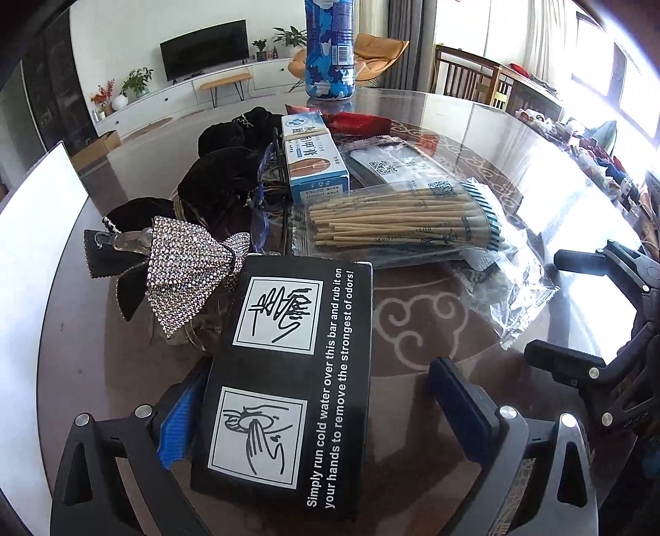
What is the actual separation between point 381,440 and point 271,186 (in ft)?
0.538

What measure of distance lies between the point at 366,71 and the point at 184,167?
1798mm

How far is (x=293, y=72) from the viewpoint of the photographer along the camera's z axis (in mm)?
1374

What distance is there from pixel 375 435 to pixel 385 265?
0.088 metres

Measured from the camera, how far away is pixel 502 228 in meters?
0.117

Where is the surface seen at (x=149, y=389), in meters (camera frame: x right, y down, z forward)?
(-0.095, 0.056, 0.106)

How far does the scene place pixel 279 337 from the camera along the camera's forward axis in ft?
0.257

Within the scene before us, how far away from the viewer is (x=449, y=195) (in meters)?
0.125

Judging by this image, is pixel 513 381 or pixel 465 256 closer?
pixel 513 381

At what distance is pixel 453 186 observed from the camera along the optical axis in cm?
12.8

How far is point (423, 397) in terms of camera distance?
0.106 metres

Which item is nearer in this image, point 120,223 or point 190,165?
point 120,223

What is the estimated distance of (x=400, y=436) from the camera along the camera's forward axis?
0.318 ft

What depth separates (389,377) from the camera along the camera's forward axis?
0.371 feet

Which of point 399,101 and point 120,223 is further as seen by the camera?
point 399,101

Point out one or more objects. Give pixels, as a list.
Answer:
- flat black cardboard box [289,379]
- rhinestone-covered bow hair clip [188,268]
- television [204,50]

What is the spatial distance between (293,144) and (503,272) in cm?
17.7

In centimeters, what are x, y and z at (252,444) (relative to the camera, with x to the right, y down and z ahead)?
(-2.3, 5.2, 6.9)
